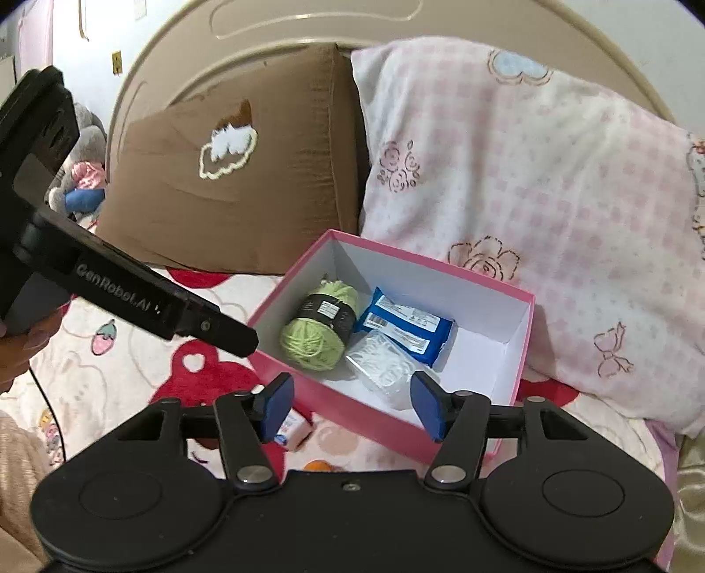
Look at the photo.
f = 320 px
Hey, which is nearer the camera, the spot at <472, 237> or the spot at <486, 412>?
A: the spot at <472, 237>
B: the spot at <486, 412>
Answer:
B
Hey, which is nearer the camera, the spot at <257, 130> or the spot at <551, 208>?
A: the spot at <257, 130>
B: the spot at <551, 208>
Answer:
B
Hey, which is nearer the camera, the spot at <373, 358> or the spot at <100, 232>?
A: the spot at <100, 232>
B: the spot at <373, 358>
Answer:
B
